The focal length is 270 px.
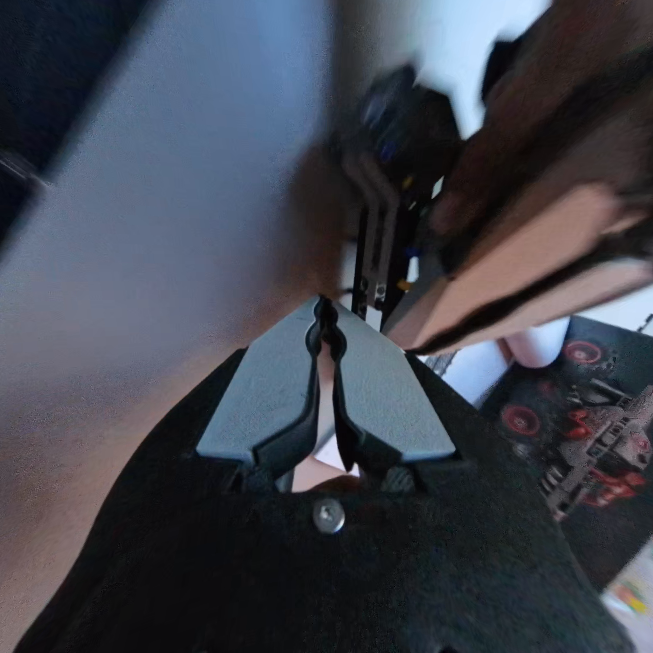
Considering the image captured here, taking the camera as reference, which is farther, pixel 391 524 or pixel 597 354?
pixel 597 354

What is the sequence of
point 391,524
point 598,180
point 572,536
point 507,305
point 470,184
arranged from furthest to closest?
point 572,536 → point 507,305 → point 470,184 → point 598,180 → point 391,524

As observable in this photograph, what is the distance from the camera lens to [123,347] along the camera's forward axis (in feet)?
0.472

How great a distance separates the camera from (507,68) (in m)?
0.108

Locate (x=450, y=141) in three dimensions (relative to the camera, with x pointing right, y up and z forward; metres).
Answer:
(0.054, 0.079, 0.118)

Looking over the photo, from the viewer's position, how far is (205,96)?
0.119 metres

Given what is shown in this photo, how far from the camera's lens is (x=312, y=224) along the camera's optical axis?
159 mm

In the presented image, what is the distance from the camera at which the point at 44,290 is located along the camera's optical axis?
0.123 meters

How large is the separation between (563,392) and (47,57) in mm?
395

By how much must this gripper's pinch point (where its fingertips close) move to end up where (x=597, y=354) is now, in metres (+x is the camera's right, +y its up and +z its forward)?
(0.251, -0.040, 0.100)

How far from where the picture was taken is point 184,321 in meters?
0.152

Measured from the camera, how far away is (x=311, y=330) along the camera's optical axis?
10.8 centimetres

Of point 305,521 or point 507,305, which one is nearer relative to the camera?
point 305,521

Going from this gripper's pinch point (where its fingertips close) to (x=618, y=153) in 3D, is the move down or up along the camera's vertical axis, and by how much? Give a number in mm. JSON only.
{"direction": "up", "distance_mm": 26}

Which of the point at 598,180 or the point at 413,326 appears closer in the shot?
the point at 598,180

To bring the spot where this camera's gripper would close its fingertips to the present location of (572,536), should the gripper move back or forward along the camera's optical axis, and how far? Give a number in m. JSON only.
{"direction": "forward", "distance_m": 0.065}

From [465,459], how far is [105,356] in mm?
167

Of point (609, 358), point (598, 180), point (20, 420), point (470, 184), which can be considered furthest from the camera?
point (609, 358)

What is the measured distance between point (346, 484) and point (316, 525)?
0.708ft

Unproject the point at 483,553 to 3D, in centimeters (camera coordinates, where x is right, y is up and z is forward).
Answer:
(2.6, -3.7, 4.5)

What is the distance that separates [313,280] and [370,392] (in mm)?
107

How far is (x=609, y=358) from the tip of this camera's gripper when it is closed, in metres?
0.274

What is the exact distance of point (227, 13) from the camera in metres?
0.111

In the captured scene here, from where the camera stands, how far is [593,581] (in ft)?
0.660

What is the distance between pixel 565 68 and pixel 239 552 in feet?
0.415

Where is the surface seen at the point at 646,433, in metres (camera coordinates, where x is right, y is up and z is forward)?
(0.247, -0.083, 0.212)

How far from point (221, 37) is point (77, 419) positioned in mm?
196
